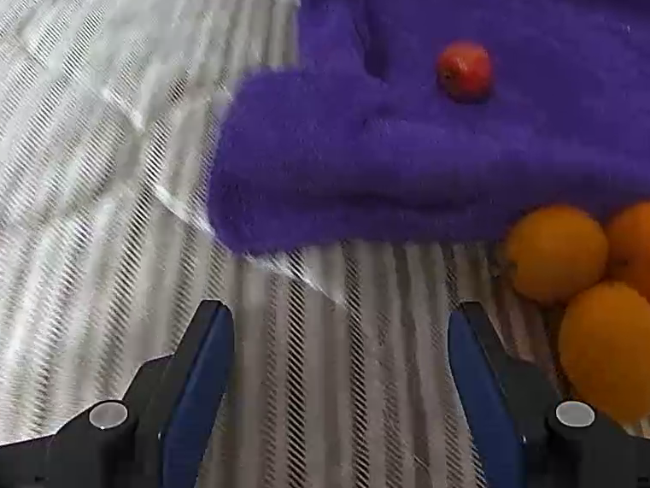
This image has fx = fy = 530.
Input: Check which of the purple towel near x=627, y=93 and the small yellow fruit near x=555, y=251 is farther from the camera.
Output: purple towel
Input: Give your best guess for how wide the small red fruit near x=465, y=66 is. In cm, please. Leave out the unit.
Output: 2.2
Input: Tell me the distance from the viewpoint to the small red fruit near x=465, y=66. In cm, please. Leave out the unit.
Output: 19.6
